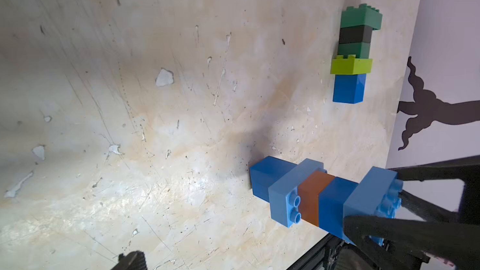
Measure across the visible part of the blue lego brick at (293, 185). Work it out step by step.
True size: about 6.8 cm
Edges: (275, 220), (308, 158)
Size in the image = sqrt((308 - 275)^2 + (220 - 158)^2) = 70 px
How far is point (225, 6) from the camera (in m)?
0.174
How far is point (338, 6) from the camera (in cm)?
29.0
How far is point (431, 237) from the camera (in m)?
0.113
